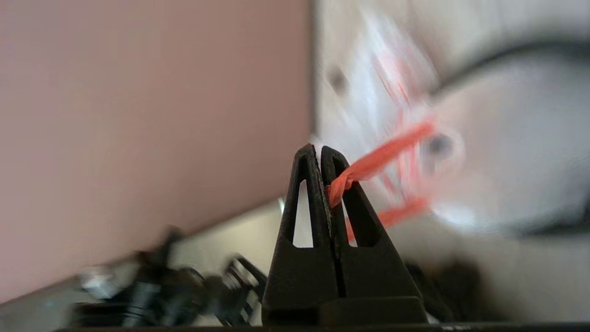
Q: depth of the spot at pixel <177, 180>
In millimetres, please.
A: 715 mm
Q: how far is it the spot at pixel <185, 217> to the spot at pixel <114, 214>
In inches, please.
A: 6.3 in
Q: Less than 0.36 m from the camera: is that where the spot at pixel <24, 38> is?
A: nope
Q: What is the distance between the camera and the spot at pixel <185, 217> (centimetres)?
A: 75.3 cm
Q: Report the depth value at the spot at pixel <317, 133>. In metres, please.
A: 0.971 m
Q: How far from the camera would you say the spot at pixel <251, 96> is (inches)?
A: 30.9 in
